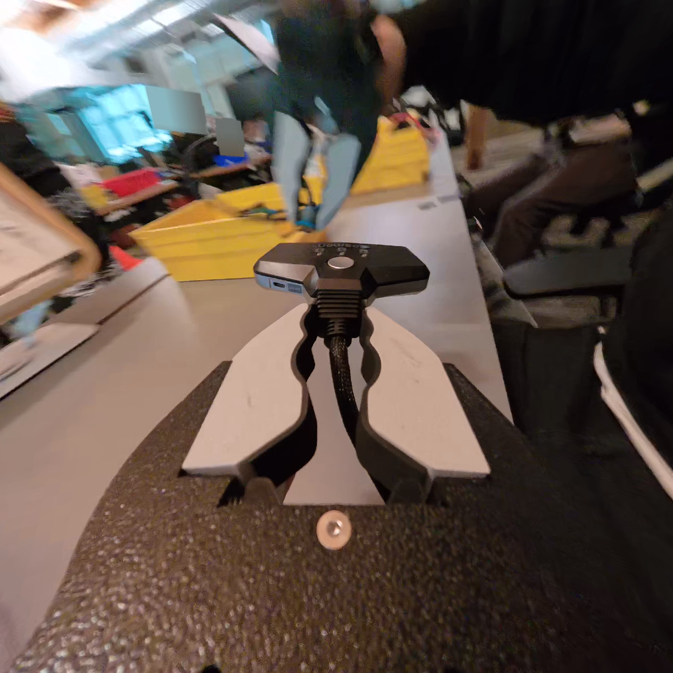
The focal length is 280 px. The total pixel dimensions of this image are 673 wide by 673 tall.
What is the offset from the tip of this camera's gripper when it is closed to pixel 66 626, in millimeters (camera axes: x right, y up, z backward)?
(-40, -54, 101)

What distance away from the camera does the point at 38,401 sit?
0.337 meters

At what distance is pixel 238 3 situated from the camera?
4.793 metres

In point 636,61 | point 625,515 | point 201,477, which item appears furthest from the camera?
point 636,61

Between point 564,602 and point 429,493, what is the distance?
26 millimetres

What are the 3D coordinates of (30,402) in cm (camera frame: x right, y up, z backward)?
(-36.9, -8.0, -34.0)

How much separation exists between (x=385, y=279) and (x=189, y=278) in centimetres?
49.7

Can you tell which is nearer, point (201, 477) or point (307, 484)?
point (201, 477)

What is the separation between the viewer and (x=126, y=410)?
0.292m

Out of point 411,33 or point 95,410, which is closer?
point 411,33

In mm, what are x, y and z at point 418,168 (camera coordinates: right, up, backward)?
(213, 437, -736)

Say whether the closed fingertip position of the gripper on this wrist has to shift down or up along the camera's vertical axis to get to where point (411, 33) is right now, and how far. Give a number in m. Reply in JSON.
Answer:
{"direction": "up", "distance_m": 0.261}

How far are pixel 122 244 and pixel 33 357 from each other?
4712 millimetres

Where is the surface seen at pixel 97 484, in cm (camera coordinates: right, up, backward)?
(-19.3, -12.0, -22.8)

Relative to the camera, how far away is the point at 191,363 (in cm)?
33.2

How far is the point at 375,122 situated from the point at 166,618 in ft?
0.978

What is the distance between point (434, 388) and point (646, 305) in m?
0.240

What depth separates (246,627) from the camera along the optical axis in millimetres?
39

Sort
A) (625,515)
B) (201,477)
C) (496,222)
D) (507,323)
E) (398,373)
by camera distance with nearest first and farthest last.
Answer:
(201,477), (398,373), (625,515), (507,323), (496,222)

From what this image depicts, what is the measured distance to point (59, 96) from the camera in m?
4.924

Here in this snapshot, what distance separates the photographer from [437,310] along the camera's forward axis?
1.020 feet

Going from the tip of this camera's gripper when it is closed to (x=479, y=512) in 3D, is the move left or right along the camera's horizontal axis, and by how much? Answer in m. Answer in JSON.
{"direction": "right", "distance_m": 0.028}

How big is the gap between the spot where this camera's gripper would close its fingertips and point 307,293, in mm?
18

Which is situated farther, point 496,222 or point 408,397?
point 496,222

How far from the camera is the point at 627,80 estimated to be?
0.836 feet

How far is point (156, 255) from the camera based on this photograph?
512 millimetres

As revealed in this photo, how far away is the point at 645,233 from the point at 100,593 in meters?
0.390
